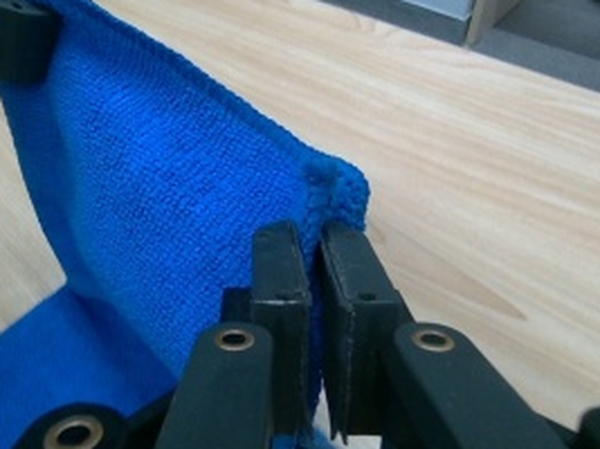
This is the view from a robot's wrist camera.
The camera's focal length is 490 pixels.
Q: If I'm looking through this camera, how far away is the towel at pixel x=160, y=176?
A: I'd estimate 0.114 m.
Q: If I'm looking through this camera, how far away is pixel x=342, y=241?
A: I'd estimate 0.095 m.
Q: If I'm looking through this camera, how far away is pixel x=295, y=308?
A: I'd estimate 0.072 m.
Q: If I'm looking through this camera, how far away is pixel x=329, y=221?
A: I'd estimate 0.101 m.
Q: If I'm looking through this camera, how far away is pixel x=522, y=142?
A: I'd estimate 0.299 m.
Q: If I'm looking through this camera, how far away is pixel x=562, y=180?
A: I'd estimate 0.279 m.
